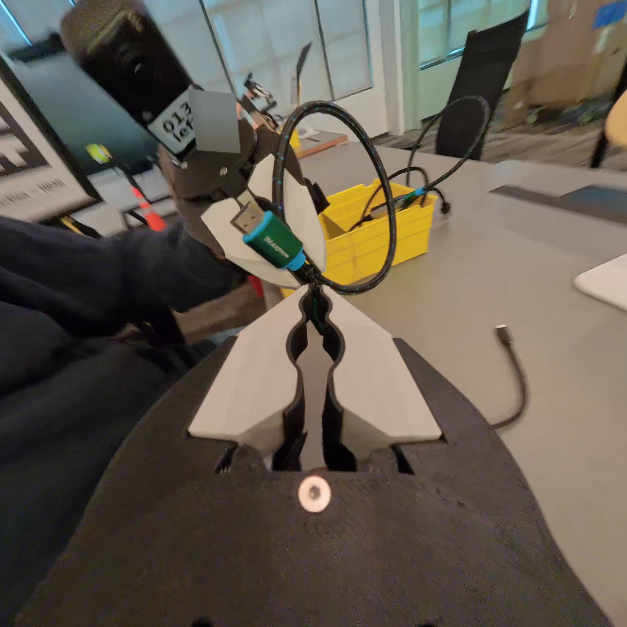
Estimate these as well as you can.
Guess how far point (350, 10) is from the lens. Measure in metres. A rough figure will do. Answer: around 3.88 m
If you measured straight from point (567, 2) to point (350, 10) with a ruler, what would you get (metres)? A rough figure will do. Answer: around 2.82 m
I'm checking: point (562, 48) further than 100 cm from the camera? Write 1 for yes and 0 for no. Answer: 1
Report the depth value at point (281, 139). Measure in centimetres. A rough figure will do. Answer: around 15 cm
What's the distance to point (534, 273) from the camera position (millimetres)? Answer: around 385 mm
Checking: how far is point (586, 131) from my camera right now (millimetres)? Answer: around 2509 mm
